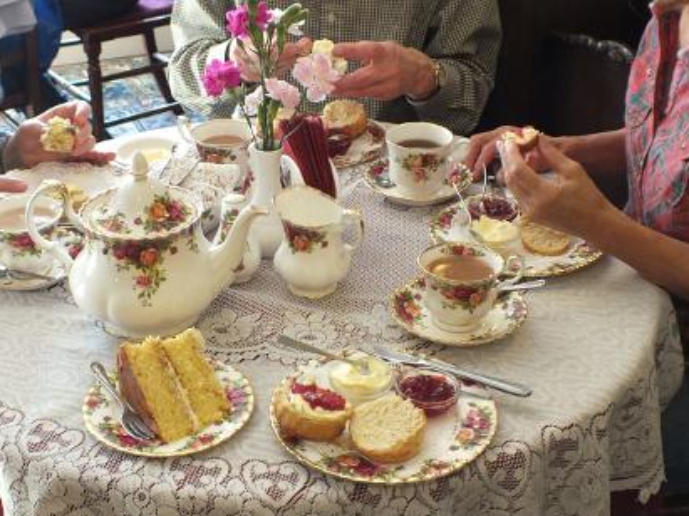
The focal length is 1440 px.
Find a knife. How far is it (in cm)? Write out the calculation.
Location: (451, 371)
Opposite edges: (371, 349), (532, 392)
Span in pixels = sqrt((532 - 371)^2 + (392 - 349)^2) = 167 px
Actual span: about 15.6 cm
Distance = focal length * actual span / span in pixels = 1440 * 15.6 / 167 = 134.5 cm
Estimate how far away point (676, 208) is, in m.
1.60
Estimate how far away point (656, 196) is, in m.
1.64
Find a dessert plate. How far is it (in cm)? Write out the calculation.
Location: (424, 466)
Opposite edges: (280, 441), (492, 439)
Span in pixels = sqrt((492 - 280)^2 + (441 - 439)^2) = 212 px
Actual span: about 19.0 cm
Distance = focal length * actual span / span in pixels = 1440 * 19.0 / 212 = 129.1 cm
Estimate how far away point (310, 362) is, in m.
1.39
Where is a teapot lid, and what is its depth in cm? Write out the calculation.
Location: (141, 208)
Opposite edges: (82, 213), (200, 203)
Span in pixels = sqrt((200 - 82)^2 + (213 - 203)^2) = 118 px
Actual span: about 11.4 cm
Distance = focal length * actual span / span in pixels = 1440 * 11.4 / 118 = 139.1 cm
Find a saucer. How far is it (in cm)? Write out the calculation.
Location: (191, 444)
Opposite edges: (89, 431), (253, 407)
Span in pixels = sqrt((253 - 89)^2 + (431 - 407)^2) = 166 px
Actual span: about 15.3 cm
Distance = focal length * actual span / span in pixels = 1440 * 15.3 / 166 = 132.7 cm
